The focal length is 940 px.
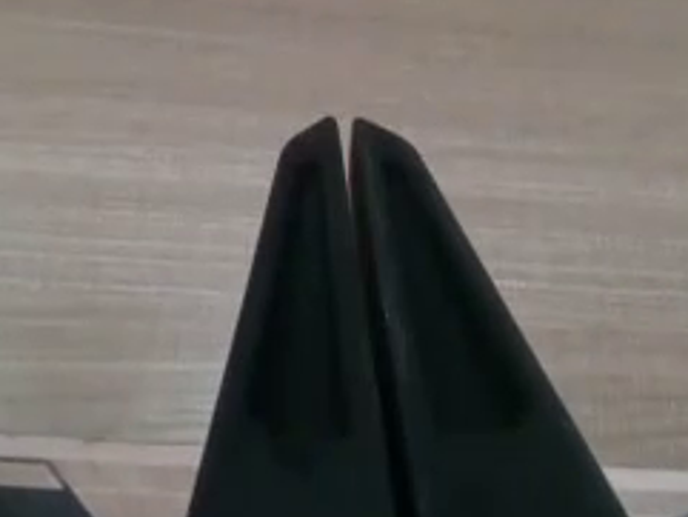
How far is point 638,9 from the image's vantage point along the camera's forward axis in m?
0.493

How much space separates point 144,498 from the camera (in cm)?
48.0

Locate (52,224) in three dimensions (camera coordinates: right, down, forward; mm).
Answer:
(-126, -15, 393)

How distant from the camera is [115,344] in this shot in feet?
1.223

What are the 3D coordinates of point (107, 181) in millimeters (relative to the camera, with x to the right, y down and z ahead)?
(-106, -34, 406)

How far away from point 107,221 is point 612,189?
0.751 feet

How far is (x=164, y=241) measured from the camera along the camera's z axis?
0.396 metres

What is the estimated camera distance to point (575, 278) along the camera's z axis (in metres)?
0.417

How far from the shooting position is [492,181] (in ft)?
1.420

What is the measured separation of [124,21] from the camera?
449mm

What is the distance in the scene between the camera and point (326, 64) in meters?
0.451

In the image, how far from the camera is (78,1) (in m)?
0.452

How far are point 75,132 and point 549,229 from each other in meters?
0.217

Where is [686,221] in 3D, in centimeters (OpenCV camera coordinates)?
(15.3, -1.8, 43.9)
